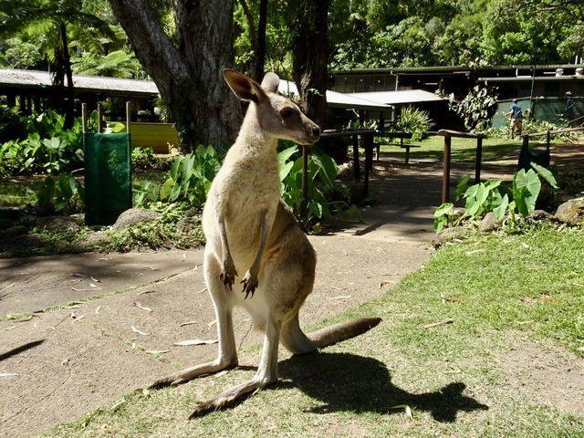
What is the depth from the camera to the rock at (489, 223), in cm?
636.3
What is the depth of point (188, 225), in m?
7.36
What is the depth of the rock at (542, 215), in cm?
633.6
